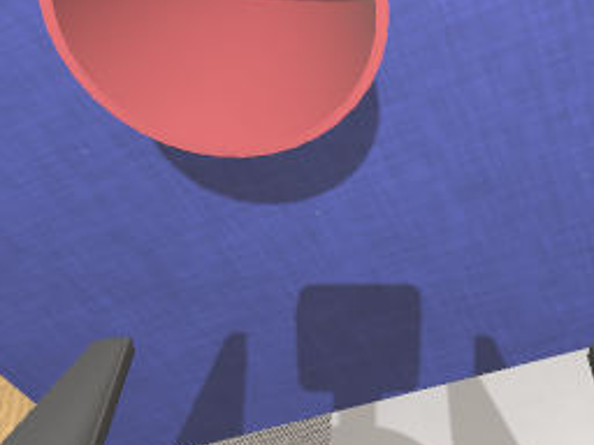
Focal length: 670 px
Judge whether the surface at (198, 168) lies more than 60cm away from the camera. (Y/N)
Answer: N.
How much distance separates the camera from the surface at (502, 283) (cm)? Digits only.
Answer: 34.5
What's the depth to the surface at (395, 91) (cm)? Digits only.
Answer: 27.6
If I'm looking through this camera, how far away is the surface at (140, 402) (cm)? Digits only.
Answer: 43.6
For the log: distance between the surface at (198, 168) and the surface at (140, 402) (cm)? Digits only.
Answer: 18.9
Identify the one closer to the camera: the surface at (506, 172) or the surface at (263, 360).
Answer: surface at (506, 172)
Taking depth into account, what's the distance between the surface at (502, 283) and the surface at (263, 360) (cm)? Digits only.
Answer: 14.5
